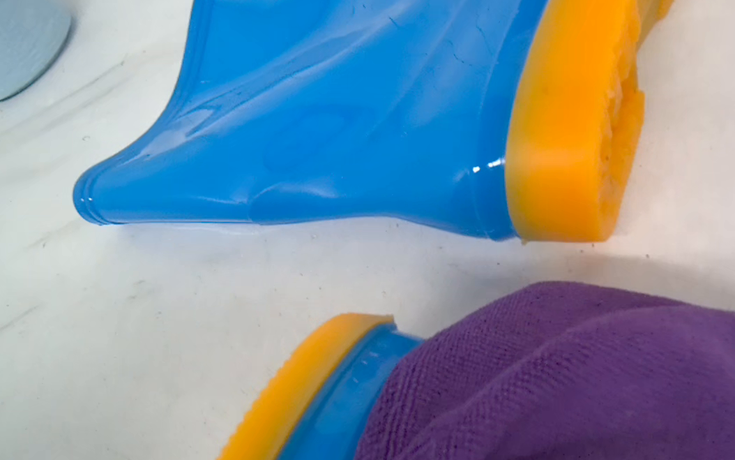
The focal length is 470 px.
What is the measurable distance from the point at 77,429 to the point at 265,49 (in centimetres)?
19.8

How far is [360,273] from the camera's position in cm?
20.7

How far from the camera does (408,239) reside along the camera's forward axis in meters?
0.203

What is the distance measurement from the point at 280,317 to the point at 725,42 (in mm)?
221

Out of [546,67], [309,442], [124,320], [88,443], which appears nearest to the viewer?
[309,442]

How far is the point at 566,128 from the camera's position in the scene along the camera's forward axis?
0.435 feet

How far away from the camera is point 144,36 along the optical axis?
412 millimetres

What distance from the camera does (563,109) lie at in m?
0.134

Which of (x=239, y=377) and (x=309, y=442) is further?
(x=239, y=377)

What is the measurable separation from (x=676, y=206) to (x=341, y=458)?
0.145m

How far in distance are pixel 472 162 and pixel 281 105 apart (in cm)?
10.1

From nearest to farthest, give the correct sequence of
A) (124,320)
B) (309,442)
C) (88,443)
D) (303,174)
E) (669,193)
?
(309,442), (669,193), (303,174), (88,443), (124,320)

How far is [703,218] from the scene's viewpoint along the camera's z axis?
15.1 cm

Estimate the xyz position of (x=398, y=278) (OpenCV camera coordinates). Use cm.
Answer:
(1.4, 1.9, 19.6)

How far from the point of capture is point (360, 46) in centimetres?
20.6

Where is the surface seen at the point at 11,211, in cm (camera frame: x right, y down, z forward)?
(-22.7, -0.7, 36.4)

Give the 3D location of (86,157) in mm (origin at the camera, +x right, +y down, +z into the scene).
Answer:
(-177, -40, 358)

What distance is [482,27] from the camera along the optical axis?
0.166 meters

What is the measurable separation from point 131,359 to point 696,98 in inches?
10.88

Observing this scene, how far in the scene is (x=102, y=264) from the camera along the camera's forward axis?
29.1 centimetres

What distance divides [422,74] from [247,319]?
0.126 meters

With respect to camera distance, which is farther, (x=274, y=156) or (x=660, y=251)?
(x=274, y=156)
